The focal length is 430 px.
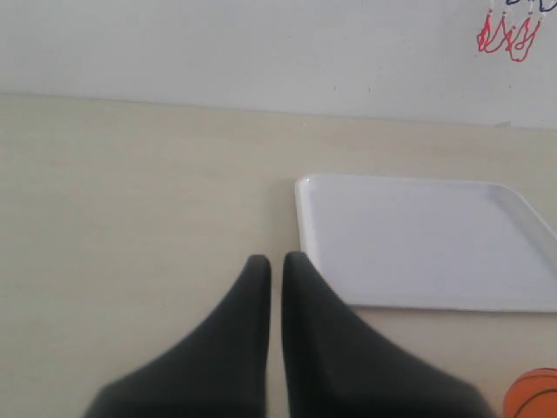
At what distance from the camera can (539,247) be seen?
1.439ft

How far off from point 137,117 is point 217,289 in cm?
37.7

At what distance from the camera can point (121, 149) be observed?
1.829 ft

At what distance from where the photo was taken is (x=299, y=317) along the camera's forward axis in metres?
0.08

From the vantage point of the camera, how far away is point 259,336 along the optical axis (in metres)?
0.07

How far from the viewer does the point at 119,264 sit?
0.38 meters

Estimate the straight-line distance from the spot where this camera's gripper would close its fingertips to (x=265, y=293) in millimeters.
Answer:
29

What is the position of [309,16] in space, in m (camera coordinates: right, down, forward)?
(0.045, -0.241, 0.599)

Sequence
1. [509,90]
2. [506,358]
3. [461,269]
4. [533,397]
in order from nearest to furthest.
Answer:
[533,397]
[506,358]
[461,269]
[509,90]

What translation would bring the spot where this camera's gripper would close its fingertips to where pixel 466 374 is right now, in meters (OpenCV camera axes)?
(0.133, 0.100, 0.189)

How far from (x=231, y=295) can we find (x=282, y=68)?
591 mm

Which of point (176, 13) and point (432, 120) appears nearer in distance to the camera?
point (176, 13)

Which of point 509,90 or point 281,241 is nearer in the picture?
point 281,241

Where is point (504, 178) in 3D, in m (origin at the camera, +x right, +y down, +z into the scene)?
(0.291, -0.014, 0.553)

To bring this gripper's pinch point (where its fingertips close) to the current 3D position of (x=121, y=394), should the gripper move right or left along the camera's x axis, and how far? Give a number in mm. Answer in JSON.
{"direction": "left", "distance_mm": 21}

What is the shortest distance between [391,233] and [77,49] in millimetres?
516

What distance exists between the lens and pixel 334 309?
0.09 metres

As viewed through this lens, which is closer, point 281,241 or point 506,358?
point 506,358

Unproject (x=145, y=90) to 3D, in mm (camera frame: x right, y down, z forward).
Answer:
(-204, -155, 670)

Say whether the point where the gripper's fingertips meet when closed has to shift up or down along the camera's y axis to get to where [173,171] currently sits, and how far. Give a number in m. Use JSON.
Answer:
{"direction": "up", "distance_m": 0.054}

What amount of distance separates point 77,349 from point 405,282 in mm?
269

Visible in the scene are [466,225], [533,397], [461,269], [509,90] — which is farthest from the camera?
[509,90]

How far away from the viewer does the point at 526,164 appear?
59.2cm

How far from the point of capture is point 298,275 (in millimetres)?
101

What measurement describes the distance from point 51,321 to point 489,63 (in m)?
0.64

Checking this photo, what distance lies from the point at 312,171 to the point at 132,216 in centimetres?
22.4

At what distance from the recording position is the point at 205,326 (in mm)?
79
